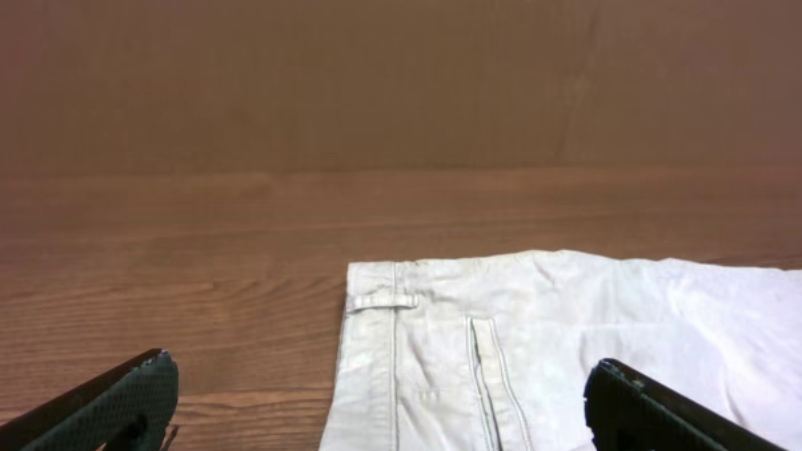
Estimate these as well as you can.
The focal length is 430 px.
does the cloth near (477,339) fall within 49 cm of gripper tips
Answer:
yes
